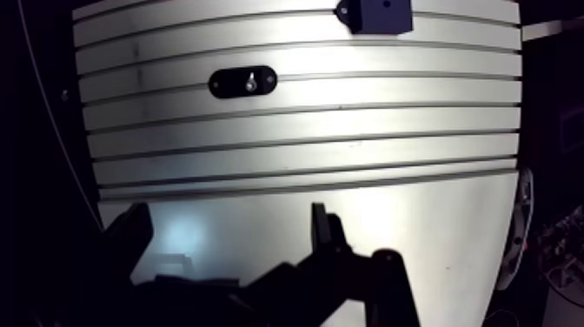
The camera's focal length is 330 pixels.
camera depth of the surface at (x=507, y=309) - 73.0 inches.
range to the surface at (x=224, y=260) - 22.6 inches.
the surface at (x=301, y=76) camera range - 19.6 inches.
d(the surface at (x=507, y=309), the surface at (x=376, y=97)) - 88.4 inches.
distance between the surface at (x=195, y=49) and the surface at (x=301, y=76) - 6.6 inches.
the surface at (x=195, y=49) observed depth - 18.6 inches.
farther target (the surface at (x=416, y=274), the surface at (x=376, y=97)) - The surface at (x=416, y=274).
